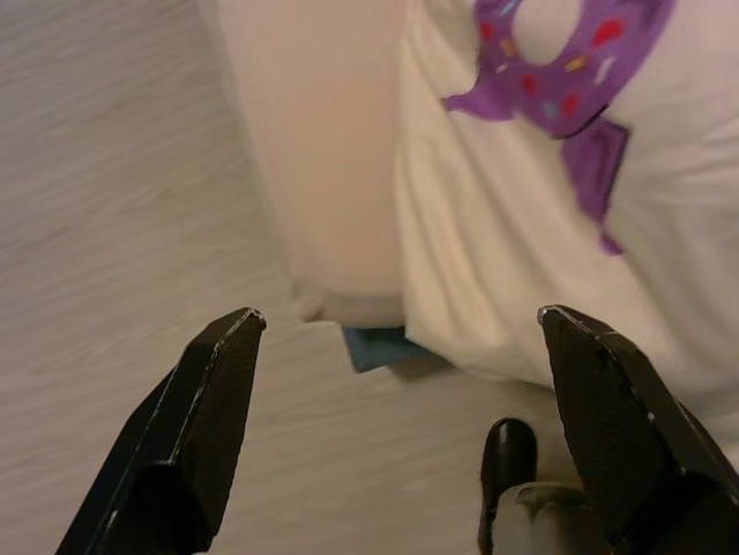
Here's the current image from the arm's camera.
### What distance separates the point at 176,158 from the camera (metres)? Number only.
0.874

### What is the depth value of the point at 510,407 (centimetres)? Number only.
72.8

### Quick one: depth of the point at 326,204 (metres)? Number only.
0.359

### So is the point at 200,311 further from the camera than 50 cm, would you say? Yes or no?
Yes.

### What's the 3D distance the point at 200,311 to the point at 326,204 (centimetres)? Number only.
54.9

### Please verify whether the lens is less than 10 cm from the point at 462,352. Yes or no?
No.

